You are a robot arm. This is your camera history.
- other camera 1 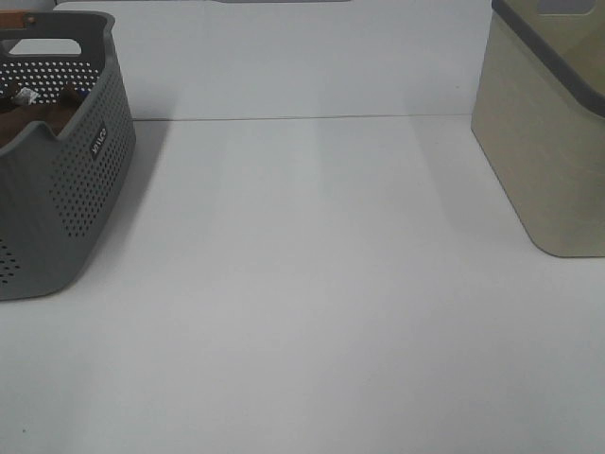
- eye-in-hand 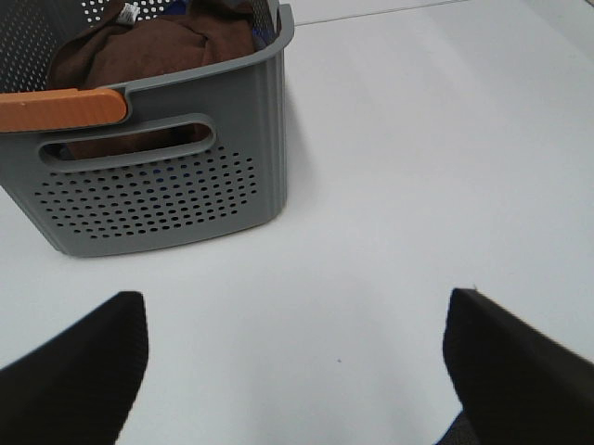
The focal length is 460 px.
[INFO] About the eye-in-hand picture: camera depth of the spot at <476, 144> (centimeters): 52.6
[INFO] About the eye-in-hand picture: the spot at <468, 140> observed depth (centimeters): 53.1
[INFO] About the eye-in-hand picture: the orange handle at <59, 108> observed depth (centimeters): 28.0
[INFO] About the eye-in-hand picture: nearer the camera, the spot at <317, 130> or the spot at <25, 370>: spot at <25, 370>
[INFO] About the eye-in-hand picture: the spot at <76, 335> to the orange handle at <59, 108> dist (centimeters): 22.9
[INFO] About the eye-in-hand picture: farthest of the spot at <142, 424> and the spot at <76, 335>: spot at <142, 424>
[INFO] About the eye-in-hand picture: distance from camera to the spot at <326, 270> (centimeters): 42.1
